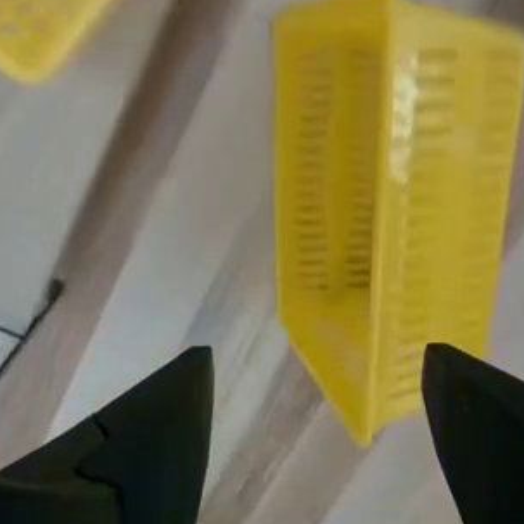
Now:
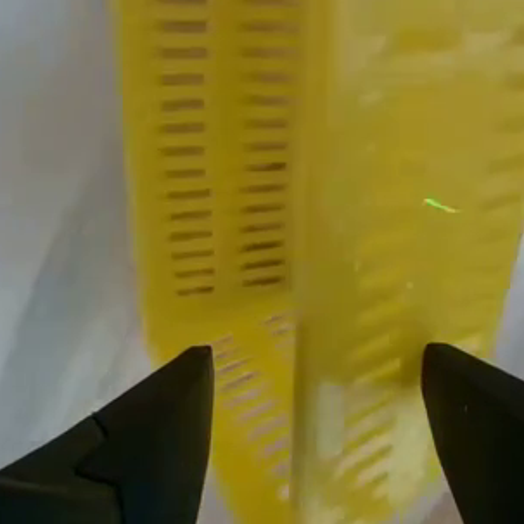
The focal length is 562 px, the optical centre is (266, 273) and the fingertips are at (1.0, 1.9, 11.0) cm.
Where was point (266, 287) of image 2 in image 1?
[361, 289]
